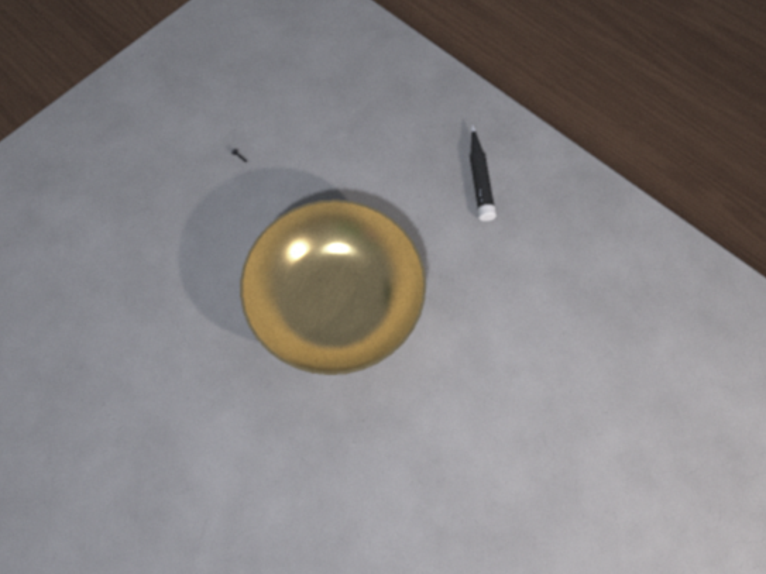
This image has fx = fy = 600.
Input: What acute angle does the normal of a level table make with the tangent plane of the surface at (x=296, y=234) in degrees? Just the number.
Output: 37
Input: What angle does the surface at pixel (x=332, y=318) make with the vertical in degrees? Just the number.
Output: 90
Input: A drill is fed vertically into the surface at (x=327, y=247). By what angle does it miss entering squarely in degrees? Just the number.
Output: 35
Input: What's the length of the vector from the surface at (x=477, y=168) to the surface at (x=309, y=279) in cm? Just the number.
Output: 21.0
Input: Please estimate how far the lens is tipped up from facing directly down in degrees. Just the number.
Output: 20
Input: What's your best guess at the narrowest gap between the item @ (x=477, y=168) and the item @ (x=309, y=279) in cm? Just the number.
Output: 9.3
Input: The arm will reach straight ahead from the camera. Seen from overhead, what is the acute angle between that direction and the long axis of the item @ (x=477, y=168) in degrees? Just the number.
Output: 9
